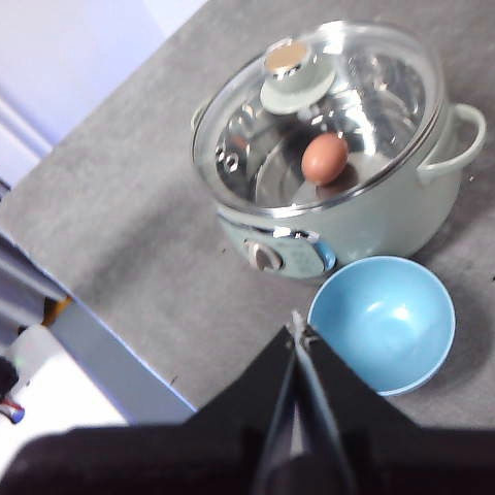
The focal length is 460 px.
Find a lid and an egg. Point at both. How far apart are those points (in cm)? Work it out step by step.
Lid: pixel (359, 81), depth: about 45.7 cm
Egg: pixel (325, 155), depth: about 45.4 cm
Gap across the image: about 8.0 cm
Depth gap = 45.7 - 45.4 = 0.3 cm
Straight-line distance = sqrt(gap across the image^2 + depth gap^2) = sqrt(8.0^2 + 0.3^2) = 8.0 cm
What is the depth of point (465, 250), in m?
0.444
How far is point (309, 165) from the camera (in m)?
0.461
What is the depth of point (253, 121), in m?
0.479
